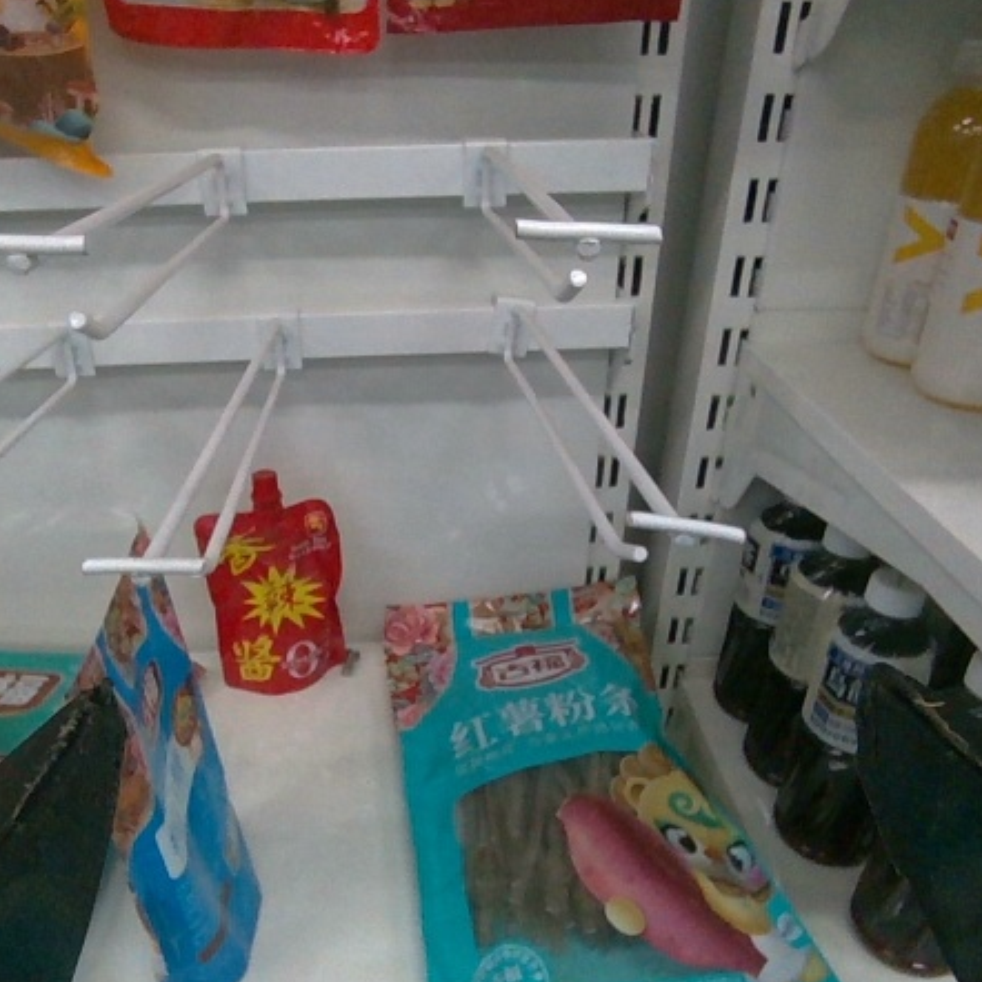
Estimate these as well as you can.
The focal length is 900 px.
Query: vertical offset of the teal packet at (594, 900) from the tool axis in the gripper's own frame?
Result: Down 13.0 in.
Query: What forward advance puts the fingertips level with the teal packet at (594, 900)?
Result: Approximately 8.7 in.
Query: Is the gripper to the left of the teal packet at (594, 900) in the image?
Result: Yes.
